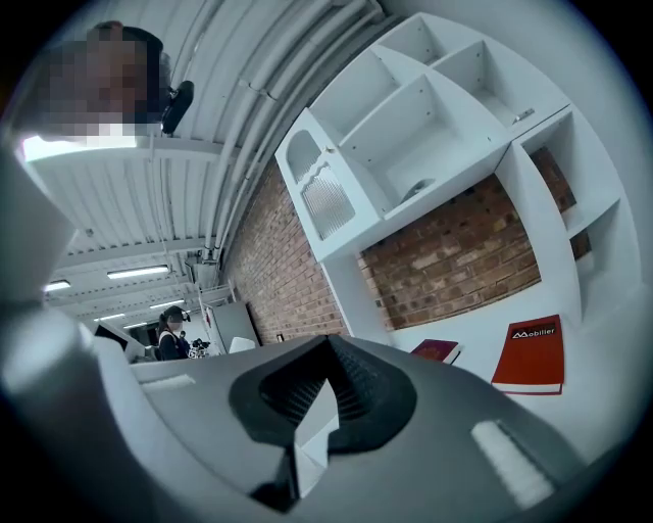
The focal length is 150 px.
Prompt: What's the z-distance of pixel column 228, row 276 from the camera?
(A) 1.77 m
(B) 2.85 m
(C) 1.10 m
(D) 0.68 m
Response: (B)

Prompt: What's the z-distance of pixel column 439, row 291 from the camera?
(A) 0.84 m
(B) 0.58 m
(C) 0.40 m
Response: (B)

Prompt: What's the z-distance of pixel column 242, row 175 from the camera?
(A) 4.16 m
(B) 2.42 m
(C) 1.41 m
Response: (C)

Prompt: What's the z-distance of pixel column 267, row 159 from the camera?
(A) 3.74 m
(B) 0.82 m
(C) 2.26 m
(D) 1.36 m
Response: (D)

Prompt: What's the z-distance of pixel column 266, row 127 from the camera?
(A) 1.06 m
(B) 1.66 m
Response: (A)

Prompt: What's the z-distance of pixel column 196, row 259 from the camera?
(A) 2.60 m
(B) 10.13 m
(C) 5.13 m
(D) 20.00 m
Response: (A)

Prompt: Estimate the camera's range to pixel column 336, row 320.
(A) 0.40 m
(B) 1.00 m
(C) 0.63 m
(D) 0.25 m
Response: (B)

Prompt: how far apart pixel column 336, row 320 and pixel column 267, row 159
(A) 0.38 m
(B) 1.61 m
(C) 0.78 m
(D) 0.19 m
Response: (B)

